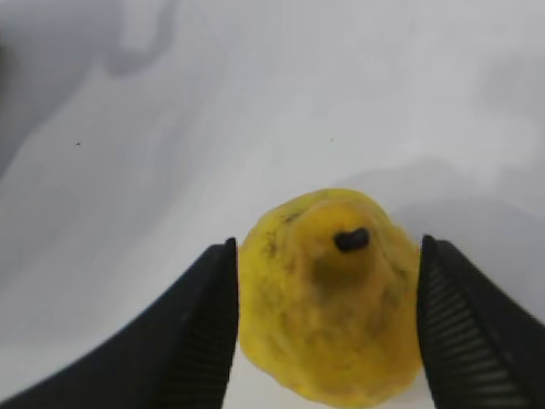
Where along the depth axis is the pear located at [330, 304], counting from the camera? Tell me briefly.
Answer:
It's 0.148 metres away.
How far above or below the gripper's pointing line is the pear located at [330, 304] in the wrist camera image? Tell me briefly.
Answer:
Estimate: 0.024 metres down.
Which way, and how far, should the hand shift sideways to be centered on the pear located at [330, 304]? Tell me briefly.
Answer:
That's 0.002 metres to the right.
